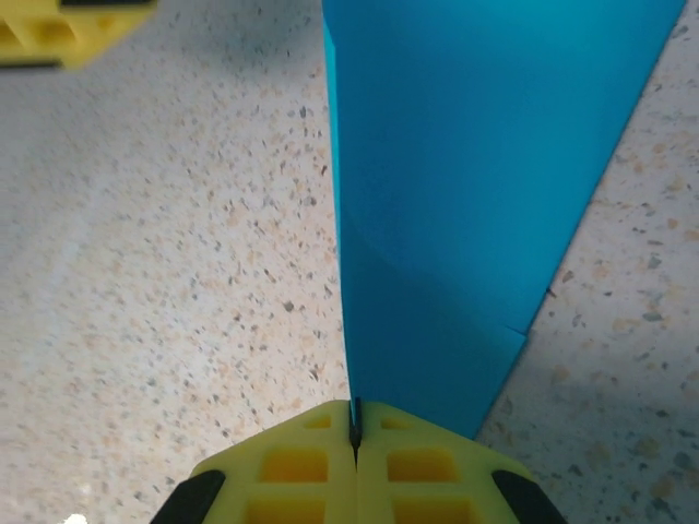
lateral offset of the thin cyan-blue paper sheet at pixel (482,111) from the gripper fingers?
Right: 3.6 centimetres

Tell me the along-axis distance from the gripper's tips to the thin cyan-blue paper sheet at pixel (482,111).
Approx. 6.1 centimetres

Would the jaws have to travel up or down in the wrist-cam image to be aimed directly at the thin cyan-blue paper sheet at pixel (482,111)?
Up

